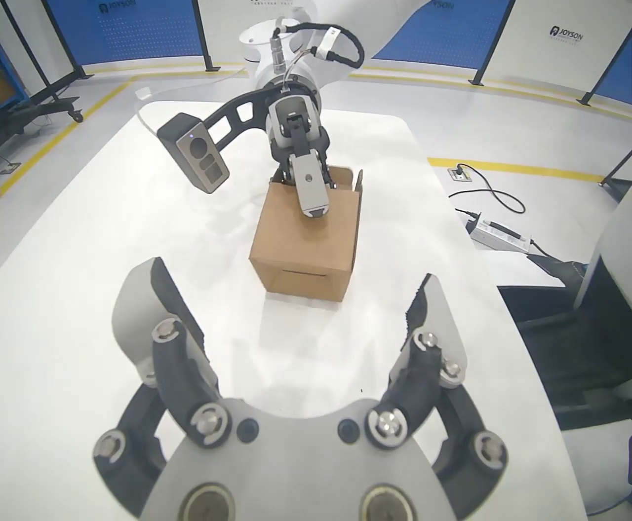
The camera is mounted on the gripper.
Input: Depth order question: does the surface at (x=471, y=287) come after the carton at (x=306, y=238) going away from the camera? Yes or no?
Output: Yes
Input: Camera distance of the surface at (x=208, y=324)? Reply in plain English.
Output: Close to 229 millimetres.
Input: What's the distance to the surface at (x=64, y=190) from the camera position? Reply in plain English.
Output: Roughly 332 millimetres from the viewpoint.
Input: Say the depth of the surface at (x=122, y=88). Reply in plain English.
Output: It's about 2210 millimetres away.
